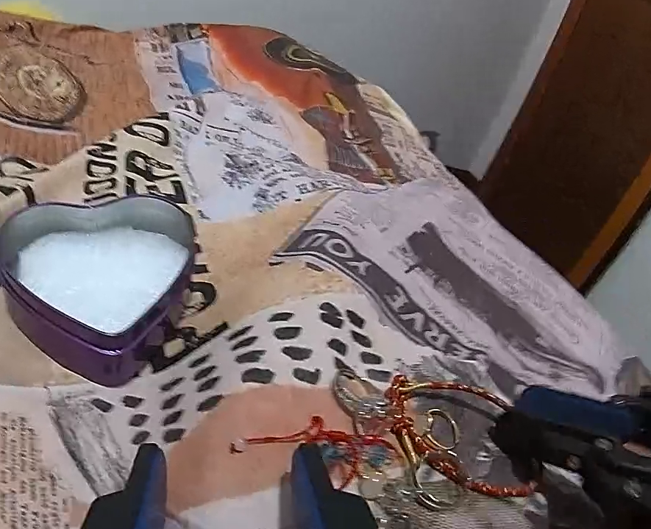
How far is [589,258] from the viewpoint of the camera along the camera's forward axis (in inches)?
44.28

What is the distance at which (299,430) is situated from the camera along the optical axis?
14.3 centimetres

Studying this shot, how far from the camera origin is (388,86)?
1.704 metres

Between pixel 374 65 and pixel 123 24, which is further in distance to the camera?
pixel 374 65

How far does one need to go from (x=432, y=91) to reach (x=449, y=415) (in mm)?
1878

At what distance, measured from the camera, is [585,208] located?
1686 millimetres

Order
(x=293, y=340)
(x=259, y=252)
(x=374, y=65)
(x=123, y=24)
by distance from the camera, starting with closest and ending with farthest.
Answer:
(x=293, y=340)
(x=259, y=252)
(x=123, y=24)
(x=374, y=65)

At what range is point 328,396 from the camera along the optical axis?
0.158m

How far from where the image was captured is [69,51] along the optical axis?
510mm

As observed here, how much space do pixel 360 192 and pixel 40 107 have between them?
0.361m

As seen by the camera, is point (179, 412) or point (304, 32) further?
point (304, 32)

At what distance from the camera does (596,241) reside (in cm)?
109.9

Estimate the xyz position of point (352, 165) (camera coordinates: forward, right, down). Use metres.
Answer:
(0.473, 0.031, -0.104)

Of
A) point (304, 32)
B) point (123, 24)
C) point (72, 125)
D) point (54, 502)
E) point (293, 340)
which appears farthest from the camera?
point (304, 32)

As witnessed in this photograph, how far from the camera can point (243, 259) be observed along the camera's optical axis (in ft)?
0.818

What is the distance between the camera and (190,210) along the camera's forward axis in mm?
278

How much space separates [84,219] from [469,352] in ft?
0.667

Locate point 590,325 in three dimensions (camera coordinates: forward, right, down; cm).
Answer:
(32.9, 22.4, 3.9)

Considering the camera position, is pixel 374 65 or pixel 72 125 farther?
pixel 374 65

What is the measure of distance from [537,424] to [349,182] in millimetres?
230

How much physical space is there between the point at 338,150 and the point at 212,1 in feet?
3.390

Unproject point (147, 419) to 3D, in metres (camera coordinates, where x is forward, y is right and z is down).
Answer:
(0.160, -0.069, 0.061)

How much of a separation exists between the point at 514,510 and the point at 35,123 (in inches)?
20.16
